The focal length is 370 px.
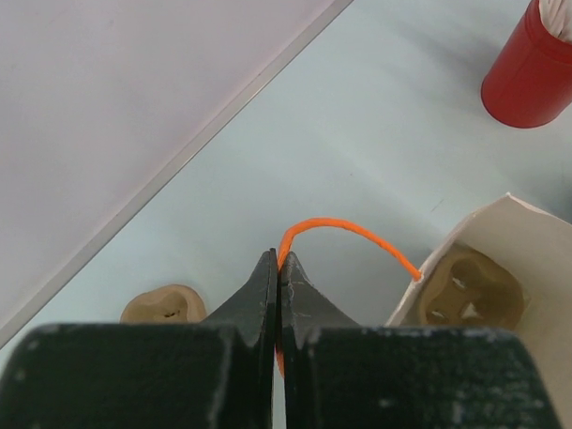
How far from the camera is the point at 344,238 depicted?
1.603ft

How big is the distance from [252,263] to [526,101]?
1.303 feet

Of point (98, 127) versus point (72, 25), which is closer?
point (72, 25)

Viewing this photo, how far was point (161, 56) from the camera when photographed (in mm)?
432

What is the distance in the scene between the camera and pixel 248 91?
575 mm

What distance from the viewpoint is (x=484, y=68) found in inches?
20.26

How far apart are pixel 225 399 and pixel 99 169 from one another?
51.1 centimetres

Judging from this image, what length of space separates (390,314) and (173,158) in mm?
390

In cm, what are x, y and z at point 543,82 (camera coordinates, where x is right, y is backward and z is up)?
(28.4, -40.1, 14.6)

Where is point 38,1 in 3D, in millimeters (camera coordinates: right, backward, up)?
(-210, -306, 180)

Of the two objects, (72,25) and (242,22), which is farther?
(242,22)

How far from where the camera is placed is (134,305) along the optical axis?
0.45 m

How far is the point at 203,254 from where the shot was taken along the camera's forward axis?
517mm

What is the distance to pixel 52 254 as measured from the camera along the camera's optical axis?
1.725 ft

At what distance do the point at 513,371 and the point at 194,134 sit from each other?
581 millimetres

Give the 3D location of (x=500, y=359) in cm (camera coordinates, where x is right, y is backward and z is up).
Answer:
(1.9, -3.3, -1.3)

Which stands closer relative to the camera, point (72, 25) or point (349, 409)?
point (349, 409)

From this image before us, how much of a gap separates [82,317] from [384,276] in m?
0.43

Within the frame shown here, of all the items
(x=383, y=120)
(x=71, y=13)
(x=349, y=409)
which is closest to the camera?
(x=349, y=409)

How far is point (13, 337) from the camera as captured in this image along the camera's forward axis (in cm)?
53.9

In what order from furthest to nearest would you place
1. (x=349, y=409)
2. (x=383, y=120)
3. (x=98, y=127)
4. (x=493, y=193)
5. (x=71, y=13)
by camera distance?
1. (x=383, y=120)
2. (x=493, y=193)
3. (x=98, y=127)
4. (x=71, y=13)
5. (x=349, y=409)

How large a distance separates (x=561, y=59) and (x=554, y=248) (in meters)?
0.25

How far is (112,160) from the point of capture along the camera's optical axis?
1.602ft
